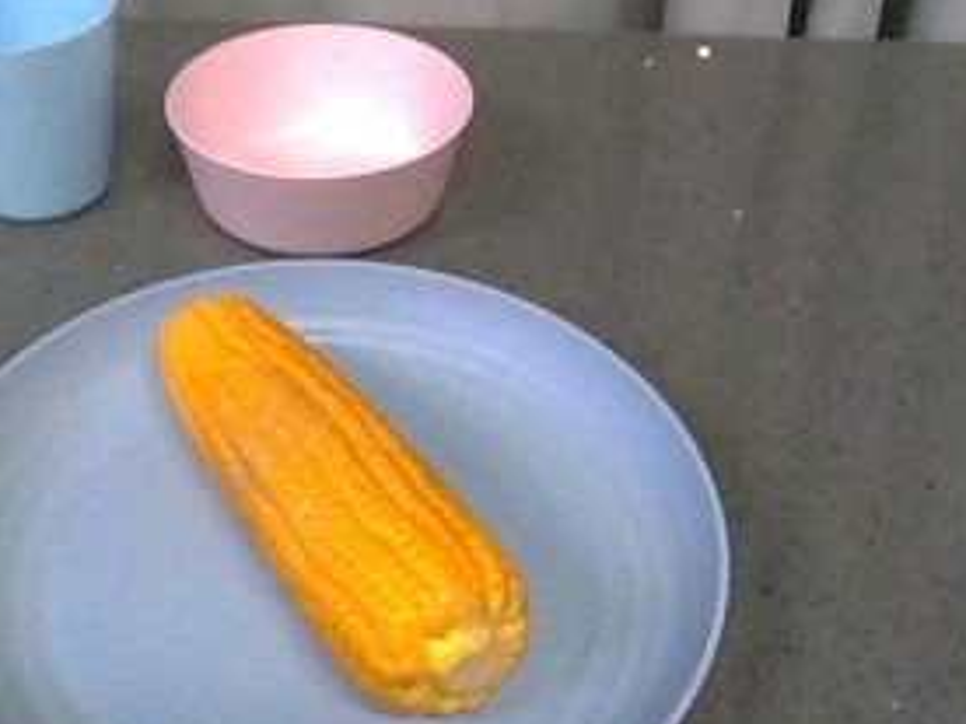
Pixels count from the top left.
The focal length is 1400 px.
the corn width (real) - 4.8 cm
